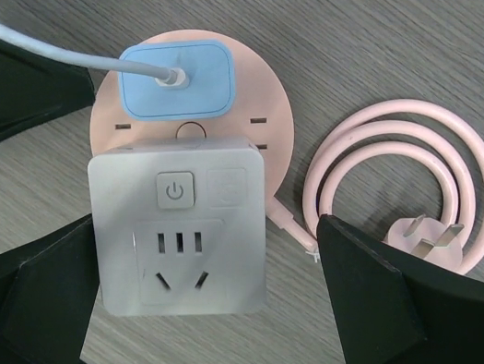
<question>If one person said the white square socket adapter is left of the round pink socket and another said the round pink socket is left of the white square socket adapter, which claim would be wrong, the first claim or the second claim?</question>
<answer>the second claim</answer>
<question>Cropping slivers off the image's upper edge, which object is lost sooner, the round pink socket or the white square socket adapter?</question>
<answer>the round pink socket</answer>
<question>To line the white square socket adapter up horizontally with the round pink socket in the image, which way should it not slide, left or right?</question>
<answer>left</answer>
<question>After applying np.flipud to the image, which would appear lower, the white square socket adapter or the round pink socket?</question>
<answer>the round pink socket</answer>
